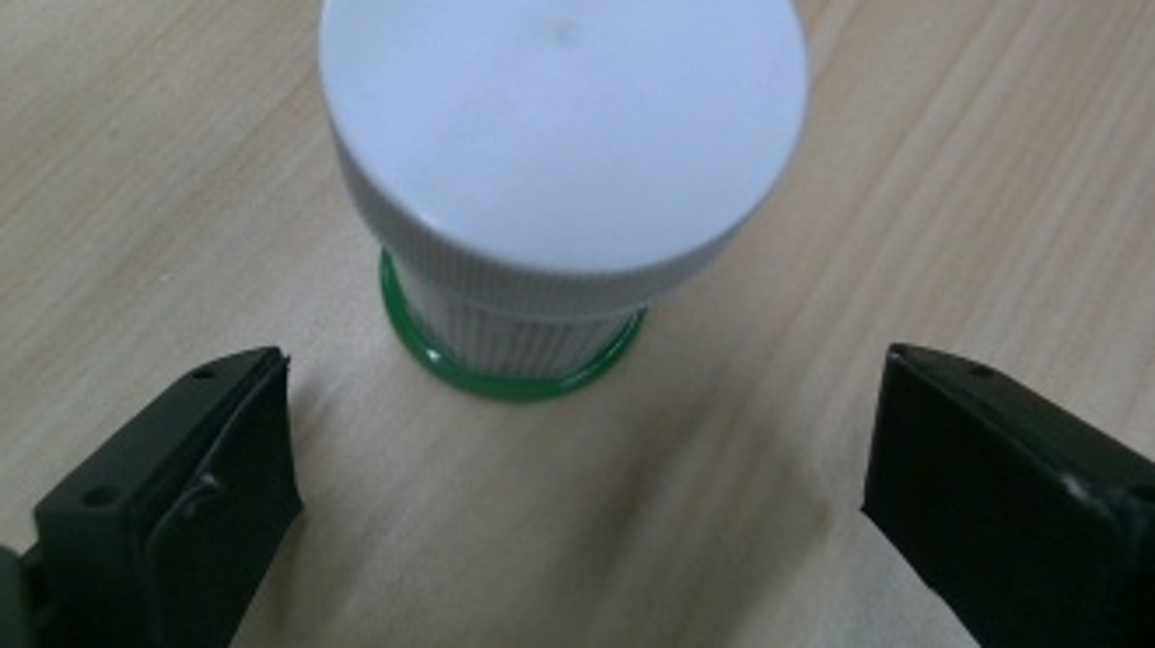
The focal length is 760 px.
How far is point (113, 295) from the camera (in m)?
0.108
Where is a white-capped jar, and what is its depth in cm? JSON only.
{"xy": [565, 131], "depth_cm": 6.0}
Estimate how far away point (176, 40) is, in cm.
12.0
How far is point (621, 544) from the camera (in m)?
0.106
